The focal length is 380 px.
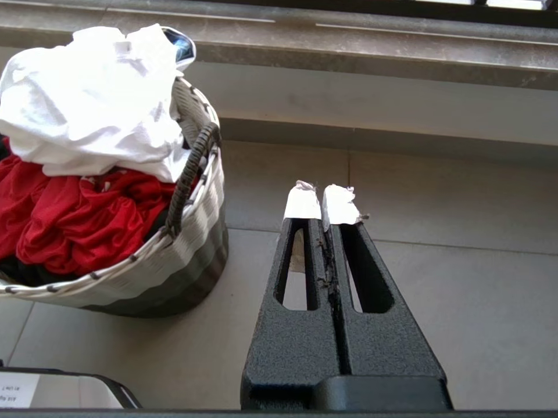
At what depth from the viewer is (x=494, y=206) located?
2.733 ft

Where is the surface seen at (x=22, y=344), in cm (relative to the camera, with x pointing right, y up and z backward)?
(-45.8, -24.3, -68.8)

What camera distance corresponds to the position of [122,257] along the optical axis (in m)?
0.41

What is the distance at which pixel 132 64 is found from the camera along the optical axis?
0.44m

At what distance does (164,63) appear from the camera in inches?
18.68

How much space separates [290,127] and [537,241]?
0.59 meters

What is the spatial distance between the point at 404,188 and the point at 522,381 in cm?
43.0

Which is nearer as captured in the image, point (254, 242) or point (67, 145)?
point (67, 145)

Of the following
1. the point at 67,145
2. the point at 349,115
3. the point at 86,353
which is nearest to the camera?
the point at 67,145

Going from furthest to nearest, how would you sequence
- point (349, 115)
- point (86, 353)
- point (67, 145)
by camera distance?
point (349, 115) → point (86, 353) → point (67, 145)

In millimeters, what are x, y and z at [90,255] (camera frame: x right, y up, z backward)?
(-199, -49, -407)

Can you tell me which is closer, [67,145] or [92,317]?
[67,145]

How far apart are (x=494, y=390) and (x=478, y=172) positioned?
1.528 ft

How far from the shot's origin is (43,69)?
1.350ft

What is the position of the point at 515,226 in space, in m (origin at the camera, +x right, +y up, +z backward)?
(0.514, -0.036, -0.813)

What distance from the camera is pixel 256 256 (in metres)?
0.78

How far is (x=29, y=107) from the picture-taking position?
41.9 cm

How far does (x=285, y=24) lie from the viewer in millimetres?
699

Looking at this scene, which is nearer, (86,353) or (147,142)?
(147,142)

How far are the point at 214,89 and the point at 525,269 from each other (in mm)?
738

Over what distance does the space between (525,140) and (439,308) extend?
1.371ft

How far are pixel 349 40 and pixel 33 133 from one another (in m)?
0.52

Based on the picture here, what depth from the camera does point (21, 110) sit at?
42.3 cm
